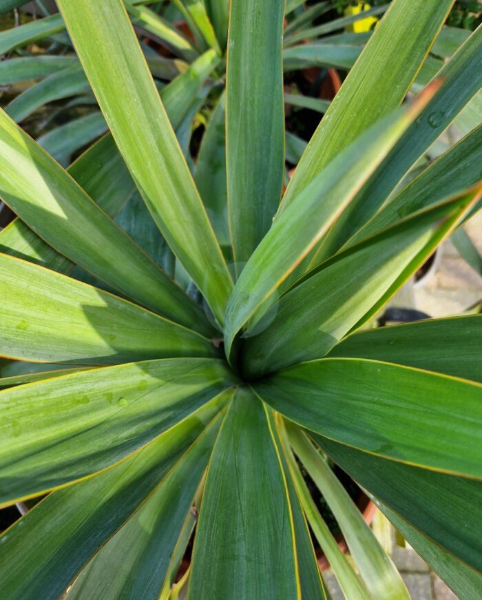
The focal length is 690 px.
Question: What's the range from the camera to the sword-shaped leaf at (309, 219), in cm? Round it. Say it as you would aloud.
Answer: Sixty-eight centimetres

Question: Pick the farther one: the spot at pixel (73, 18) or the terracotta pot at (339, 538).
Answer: The terracotta pot at (339, 538)

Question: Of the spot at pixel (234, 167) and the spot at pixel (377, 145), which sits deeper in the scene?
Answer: The spot at pixel (234, 167)

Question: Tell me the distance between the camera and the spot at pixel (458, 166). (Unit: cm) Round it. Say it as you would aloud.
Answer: Eighty-nine centimetres

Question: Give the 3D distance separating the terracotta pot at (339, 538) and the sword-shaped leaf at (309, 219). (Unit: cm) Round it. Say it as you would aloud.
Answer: Seventy-five centimetres

